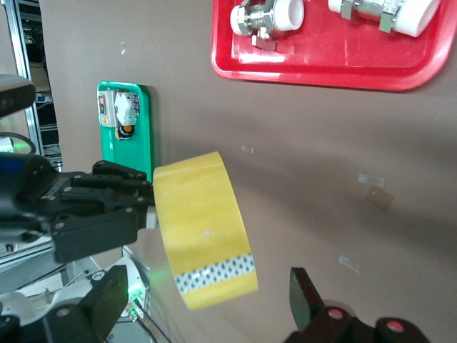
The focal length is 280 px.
**i need the depth for the red tray
[centimetres] No need to be exact.**
35 cm

**Edge to edge, how wide is the tape near (202, 226)? [centimetres] No need to be exact.**
6 cm

**What is the length of the tape near (202, 226) at its widest or tallest, whichever is longer? [centimetres] No need to be exact.**
11 cm

**Kindly provide the distance between the tape near (202, 226) and the red tray near (333, 51). [centimetres] No need to be exact.**
29 cm

**How far is the tape near (202, 226) from where the picture was taken? [centimetres] No need to be exact.**
20 cm

